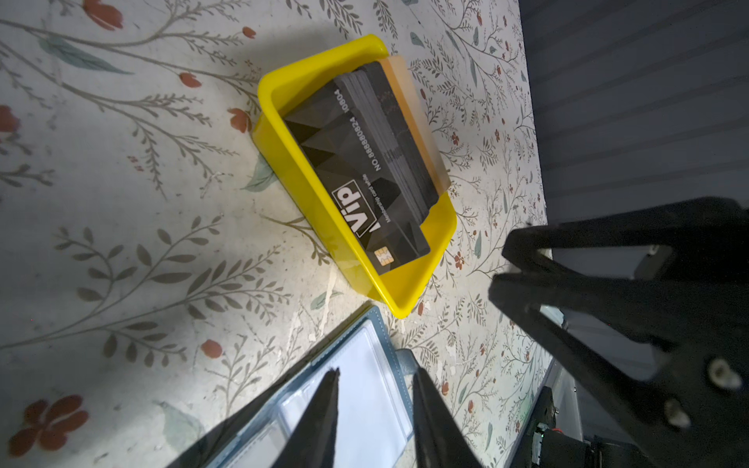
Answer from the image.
Q1. Which way and how far, horizontally and vertically, to line the fingers up with the yellow tray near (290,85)? A rough figure will do.
A1. Jog 4 cm to the left and 9 cm up.

Q2. Would a 10 cm advance of the TCP along its approach vector fall short of the yellow tray? Reply YES or NO.
A2. NO.

